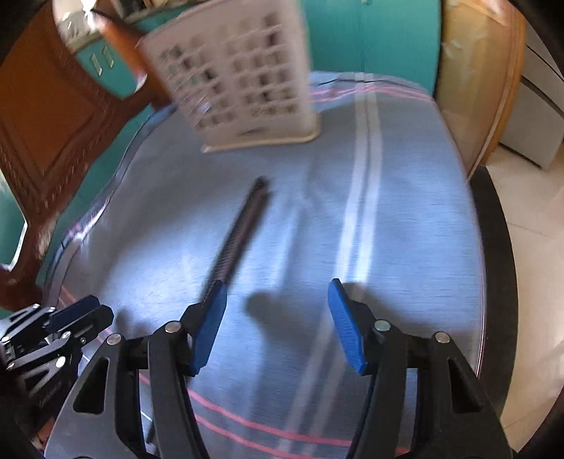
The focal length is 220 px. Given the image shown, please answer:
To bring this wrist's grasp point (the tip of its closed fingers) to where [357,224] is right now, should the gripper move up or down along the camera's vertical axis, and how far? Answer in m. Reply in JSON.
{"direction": "up", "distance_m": 0.040}

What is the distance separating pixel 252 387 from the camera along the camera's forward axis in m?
0.10

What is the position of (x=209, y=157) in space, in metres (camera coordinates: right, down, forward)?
(-0.077, -0.080, 0.221)

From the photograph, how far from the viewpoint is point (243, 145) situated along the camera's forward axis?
214 millimetres

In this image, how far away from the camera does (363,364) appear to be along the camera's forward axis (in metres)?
0.06

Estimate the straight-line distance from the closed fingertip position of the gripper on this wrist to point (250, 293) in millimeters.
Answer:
19

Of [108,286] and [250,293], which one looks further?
[108,286]

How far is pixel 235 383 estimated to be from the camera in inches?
4.00

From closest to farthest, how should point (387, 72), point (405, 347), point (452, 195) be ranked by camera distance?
point (405, 347) → point (452, 195) → point (387, 72)

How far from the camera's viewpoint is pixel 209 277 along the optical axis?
14.5 cm

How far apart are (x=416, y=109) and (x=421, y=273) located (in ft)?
0.62

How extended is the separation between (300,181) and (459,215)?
0.421 feet

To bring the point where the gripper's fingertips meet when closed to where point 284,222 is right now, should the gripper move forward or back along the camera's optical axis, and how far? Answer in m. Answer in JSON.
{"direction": "forward", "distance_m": 0.025}

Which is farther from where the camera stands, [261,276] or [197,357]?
[261,276]

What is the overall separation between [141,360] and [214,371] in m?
0.06

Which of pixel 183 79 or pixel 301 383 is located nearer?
pixel 301 383

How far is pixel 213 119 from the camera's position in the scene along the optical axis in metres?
0.19

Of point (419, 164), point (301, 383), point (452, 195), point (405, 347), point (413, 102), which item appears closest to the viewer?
point (405, 347)

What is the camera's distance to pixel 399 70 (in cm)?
79.0

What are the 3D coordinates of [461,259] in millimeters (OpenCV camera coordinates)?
(115, 19, 100)

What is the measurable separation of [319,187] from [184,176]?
0.471 ft

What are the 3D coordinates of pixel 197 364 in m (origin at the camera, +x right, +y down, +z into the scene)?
(-0.030, 0.049, 0.064)

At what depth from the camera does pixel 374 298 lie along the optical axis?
4.37 inches

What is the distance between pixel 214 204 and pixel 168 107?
0.834 ft

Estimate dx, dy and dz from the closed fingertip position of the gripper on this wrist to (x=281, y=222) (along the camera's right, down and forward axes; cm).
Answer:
(0.1, -4.2, 2.6)

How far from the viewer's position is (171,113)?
0.925 feet

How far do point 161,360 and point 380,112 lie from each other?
0.26 meters
